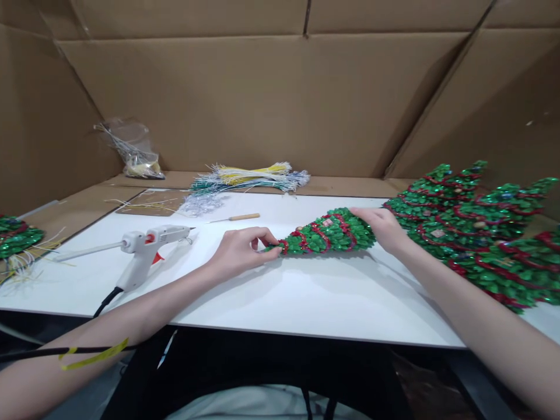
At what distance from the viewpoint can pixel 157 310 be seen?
19.0 centimetres

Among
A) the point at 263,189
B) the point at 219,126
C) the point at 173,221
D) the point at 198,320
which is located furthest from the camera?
the point at 219,126

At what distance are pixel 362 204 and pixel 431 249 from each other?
0.674 feet

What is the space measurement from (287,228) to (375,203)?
28.9cm

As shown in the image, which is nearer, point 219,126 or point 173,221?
point 173,221

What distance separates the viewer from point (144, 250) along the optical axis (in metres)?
0.23

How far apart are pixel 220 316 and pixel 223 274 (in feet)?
0.22

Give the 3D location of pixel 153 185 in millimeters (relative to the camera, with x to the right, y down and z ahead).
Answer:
(-406, -104, 537)

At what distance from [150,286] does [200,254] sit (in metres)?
0.09

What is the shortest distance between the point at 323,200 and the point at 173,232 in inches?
15.36

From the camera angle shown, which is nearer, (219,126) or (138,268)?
(138,268)

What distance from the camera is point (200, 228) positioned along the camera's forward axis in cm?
37.3

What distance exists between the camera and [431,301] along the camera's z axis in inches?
10.85

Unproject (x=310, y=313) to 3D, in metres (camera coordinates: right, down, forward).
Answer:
(0.037, 0.178, 0.245)

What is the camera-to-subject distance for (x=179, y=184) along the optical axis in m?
0.56

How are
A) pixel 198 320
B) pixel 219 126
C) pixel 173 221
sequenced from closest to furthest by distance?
pixel 198 320, pixel 173 221, pixel 219 126

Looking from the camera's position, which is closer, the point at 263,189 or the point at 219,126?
the point at 263,189

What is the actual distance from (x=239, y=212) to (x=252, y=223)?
58 mm

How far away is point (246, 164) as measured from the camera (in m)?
0.99

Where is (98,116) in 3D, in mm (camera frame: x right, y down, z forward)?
(-565, -386, 497)

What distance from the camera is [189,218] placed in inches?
15.68

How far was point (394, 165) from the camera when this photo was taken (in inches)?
25.95

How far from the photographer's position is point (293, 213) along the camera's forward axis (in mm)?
456
